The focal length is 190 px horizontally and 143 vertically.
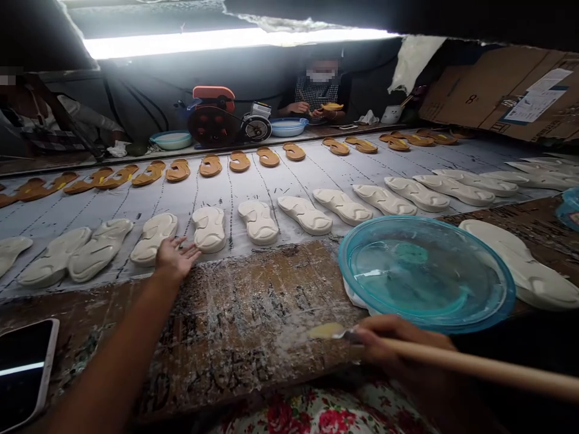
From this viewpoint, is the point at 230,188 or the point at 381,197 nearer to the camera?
the point at 381,197

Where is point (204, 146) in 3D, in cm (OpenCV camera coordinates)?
(-43.8, -47.9, 93.8)

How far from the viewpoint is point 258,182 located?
73.7cm

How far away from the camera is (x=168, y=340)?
0.281m

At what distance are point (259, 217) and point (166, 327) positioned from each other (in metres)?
0.356

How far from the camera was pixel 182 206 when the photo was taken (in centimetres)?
60.6

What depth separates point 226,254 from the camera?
45.4cm

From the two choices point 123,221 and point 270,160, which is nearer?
point 123,221

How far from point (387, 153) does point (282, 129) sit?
0.565 m

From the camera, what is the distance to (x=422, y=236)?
40.2 cm

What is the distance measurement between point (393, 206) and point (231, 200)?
1.612 ft

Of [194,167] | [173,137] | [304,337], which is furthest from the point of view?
[173,137]

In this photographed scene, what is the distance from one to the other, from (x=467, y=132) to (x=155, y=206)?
1569 mm

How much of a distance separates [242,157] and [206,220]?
0.569 m

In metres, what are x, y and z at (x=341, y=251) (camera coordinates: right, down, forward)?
(0.085, 0.078, 0.338)

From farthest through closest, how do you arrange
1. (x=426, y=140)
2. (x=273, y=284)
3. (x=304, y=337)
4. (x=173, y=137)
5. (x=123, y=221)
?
(x=426, y=140)
(x=173, y=137)
(x=123, y=221)
(x=273, y=284)
(x=304, y=337)

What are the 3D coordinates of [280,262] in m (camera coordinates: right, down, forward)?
(-0.020, 0.125, 0.402)

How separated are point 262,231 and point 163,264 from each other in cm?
23.1

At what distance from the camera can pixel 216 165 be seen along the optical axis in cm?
84.0

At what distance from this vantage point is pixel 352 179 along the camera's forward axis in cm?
76.4

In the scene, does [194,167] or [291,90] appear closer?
[194,167]

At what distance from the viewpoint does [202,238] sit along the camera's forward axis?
1.479 ft

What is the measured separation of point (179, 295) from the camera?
1.099 ft
